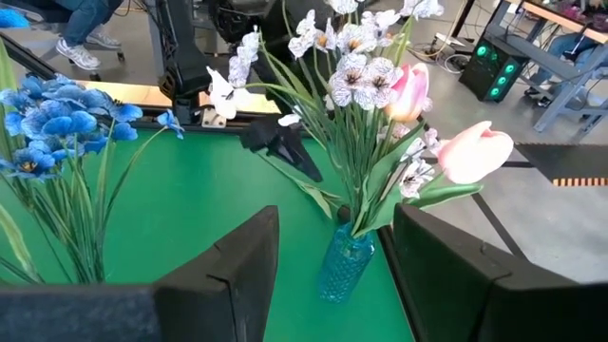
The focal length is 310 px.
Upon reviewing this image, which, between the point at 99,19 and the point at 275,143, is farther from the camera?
the point at 99,19

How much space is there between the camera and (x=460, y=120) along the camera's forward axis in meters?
2.782

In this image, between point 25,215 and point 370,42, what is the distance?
0.552m

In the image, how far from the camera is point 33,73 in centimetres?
55.0

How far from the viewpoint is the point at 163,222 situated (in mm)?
495

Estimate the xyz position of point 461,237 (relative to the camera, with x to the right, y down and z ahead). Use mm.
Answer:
(40, 17, 77)

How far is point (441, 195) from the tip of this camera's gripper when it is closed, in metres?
0.185

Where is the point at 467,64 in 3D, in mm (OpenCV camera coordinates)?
(1836, -1155, 3382)

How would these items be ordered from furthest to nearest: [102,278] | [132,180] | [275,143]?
[132,180] → [275,143] → [102,278]

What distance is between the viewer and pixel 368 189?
311 millimetres

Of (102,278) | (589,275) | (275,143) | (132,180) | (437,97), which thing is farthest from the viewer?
(437,97)

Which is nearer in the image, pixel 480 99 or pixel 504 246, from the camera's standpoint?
pixel 504 246

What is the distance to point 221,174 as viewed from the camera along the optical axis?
0.594 metres

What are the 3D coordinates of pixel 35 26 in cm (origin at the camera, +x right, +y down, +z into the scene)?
(-167.8, -89.6, 192.5)

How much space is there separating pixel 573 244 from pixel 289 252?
2.142m

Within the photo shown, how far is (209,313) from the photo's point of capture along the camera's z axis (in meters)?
0.049

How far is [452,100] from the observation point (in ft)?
10.056

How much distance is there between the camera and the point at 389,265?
50.1 centimetres

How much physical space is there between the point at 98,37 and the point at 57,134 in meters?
2.845

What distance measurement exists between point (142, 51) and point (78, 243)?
9.483 ft

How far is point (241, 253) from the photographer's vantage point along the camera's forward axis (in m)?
0.070

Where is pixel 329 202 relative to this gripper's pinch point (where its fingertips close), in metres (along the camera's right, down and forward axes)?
(0.040, 0.045, 0.460)

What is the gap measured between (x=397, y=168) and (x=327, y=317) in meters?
0.251

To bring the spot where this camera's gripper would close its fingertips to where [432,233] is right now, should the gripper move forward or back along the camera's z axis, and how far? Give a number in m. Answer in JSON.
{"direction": "back", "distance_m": 0.031}

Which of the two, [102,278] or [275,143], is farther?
[275,143]

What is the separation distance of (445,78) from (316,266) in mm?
3560

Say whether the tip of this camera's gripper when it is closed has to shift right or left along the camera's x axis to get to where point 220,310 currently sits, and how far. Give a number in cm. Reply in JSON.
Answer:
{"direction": "left", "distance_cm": 2.5}
